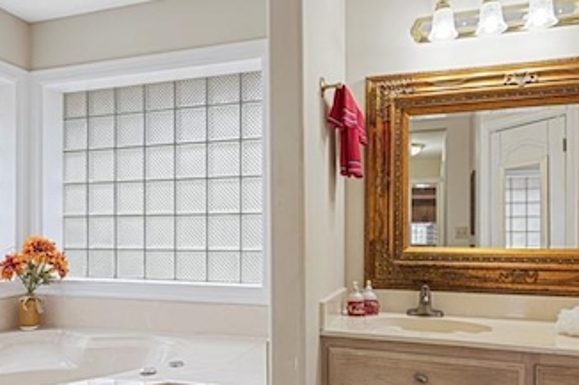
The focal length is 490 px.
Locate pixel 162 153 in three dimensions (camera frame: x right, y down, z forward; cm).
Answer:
(-80, -24, 311)

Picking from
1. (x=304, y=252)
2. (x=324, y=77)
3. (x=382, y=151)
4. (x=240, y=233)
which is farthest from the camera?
(x=240, y=233)

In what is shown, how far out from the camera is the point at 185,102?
122 inches

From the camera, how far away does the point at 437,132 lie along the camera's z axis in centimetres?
241

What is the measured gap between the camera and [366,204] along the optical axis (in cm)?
245

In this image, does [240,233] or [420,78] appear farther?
[240,233]

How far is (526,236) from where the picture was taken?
2.25 meters

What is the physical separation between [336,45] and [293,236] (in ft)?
3.55

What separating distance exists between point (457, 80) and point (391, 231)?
2.50 ft

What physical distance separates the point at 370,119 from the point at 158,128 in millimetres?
1385

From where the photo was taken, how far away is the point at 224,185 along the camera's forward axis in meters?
2.97

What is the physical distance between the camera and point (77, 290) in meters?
2.96

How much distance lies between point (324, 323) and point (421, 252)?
716 millimetres

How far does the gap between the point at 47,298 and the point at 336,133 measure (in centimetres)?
210

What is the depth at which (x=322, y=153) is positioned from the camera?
2.00 metres

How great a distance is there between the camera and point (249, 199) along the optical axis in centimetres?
292

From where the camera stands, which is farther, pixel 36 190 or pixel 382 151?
pixel 36 190

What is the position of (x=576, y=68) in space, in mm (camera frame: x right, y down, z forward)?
(1238, -527, 2216)

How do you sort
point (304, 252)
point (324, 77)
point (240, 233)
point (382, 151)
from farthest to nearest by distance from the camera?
point (240, 233), point (382, 151), point (324, 77), point (304, 252)

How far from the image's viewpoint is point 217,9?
9.28ft

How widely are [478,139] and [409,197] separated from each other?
413mm

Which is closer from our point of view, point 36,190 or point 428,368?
point 428,368

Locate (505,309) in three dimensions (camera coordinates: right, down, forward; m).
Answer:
(0.98, 0.54, 2.23)
